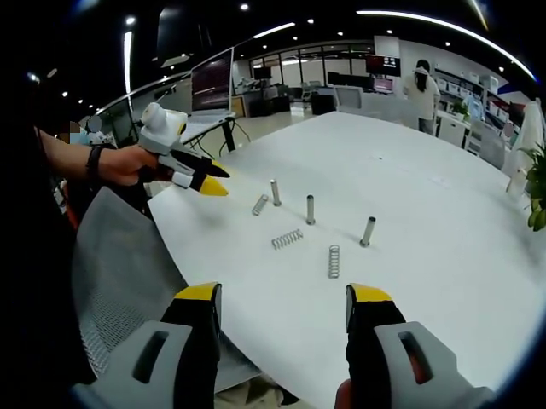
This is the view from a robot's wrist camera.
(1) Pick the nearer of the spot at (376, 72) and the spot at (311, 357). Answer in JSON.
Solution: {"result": "spot at (311, 357)"}
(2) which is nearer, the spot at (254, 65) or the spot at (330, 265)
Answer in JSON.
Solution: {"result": "spot at (330, 265)"}
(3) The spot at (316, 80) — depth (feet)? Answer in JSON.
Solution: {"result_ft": 15.2}
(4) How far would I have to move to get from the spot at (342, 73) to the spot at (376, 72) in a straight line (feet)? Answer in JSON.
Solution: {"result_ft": 9.8}
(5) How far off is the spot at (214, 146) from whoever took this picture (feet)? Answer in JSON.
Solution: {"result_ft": 9.8}
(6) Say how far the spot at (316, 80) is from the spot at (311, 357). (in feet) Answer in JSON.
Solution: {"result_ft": 20.7}
